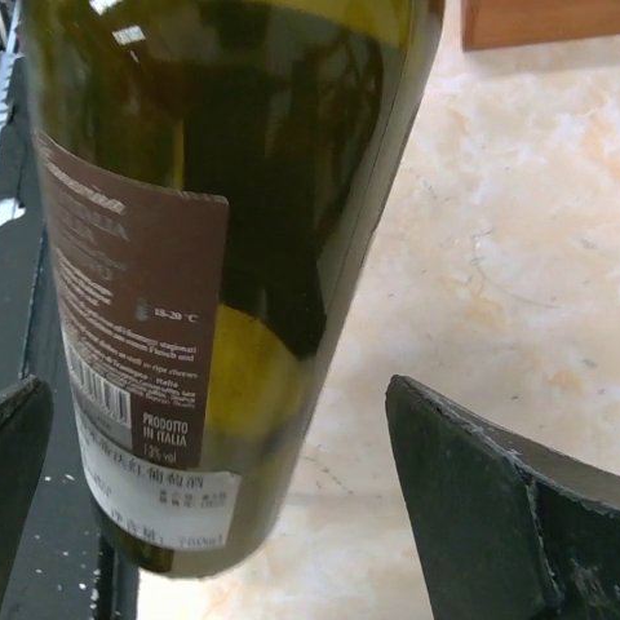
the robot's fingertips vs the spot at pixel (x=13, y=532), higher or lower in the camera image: Higher.
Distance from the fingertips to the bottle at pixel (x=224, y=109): 8.5 cm.
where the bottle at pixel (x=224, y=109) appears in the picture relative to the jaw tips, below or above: Above.
